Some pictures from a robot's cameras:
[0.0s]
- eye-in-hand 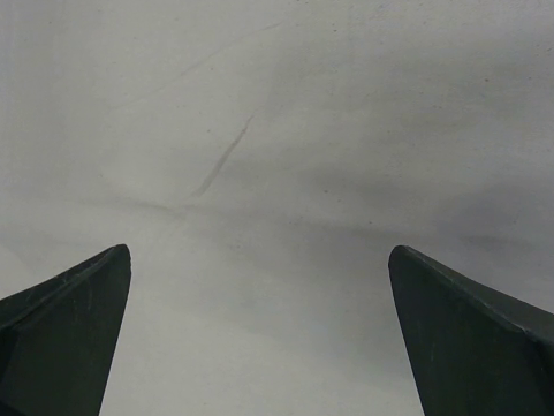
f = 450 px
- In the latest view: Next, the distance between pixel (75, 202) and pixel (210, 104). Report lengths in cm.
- Pixel (75, 202) and pixel (210, 104) sit about 11.2 centimetres from each other.
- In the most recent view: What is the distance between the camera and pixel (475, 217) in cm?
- The camera is separated from pixel (475, 217) by 16.2 centimetres.
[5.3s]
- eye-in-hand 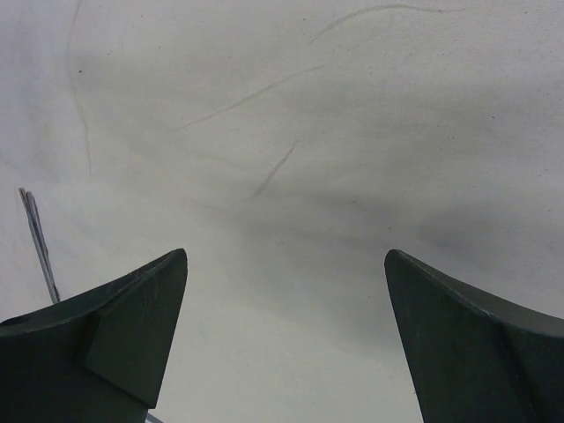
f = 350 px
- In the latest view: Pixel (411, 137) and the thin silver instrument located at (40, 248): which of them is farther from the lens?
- Depth comparison of pixel (411, 137) and the thin silver instrument located at (40, 248): the farther is the thin silver instrument located at (40, 248).
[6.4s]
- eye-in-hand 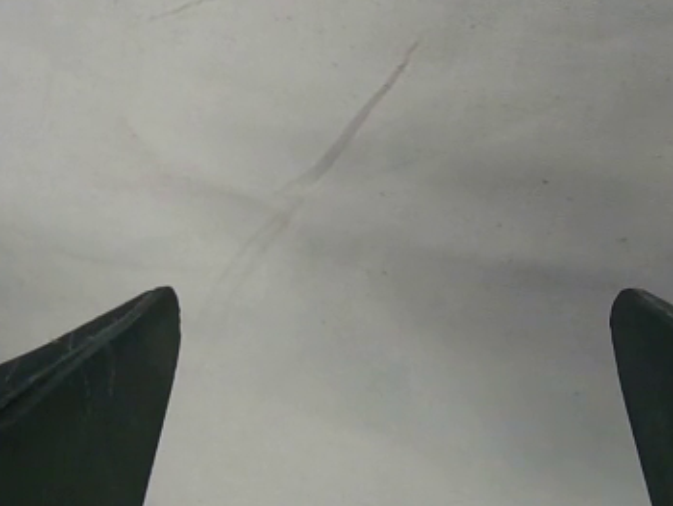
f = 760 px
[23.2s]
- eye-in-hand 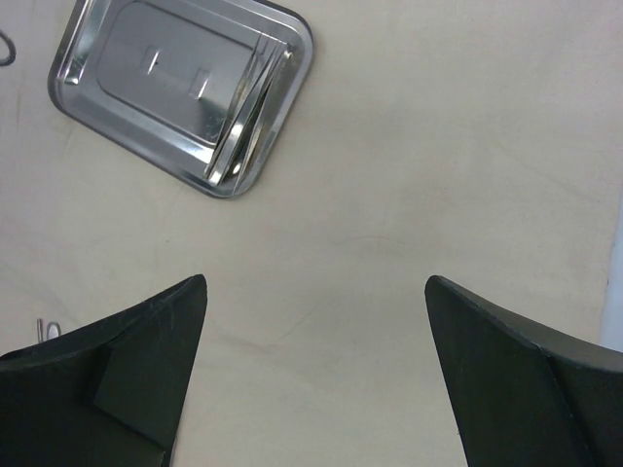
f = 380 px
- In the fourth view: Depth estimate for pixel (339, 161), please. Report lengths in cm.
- Seen from the camera, pixel (339, 161) lies at a depth of 30.0 centimetres.
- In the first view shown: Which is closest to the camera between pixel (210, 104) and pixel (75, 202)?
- In the comparison between pixel (210, 104) and pixel (75, 202), the closer to the camera is pixel (210, 104).
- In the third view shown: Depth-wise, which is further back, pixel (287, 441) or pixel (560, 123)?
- Between pixel (287, 441) and pixel (560, 123), the one lying at greater depth is pixel (287, 441).
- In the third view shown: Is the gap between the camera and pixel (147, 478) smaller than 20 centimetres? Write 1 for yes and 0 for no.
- 1
